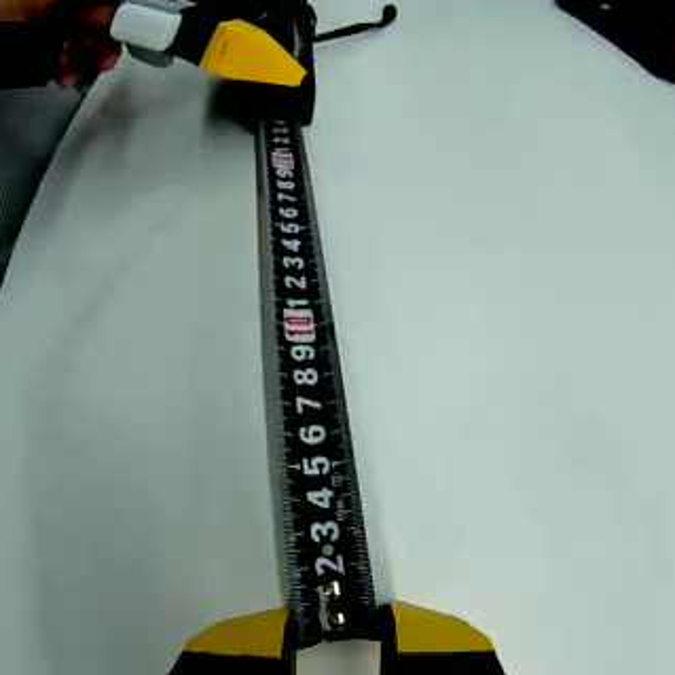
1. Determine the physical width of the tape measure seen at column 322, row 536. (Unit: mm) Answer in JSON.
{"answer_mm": 24}
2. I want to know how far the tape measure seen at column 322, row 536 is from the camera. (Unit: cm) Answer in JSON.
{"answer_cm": 11.5}
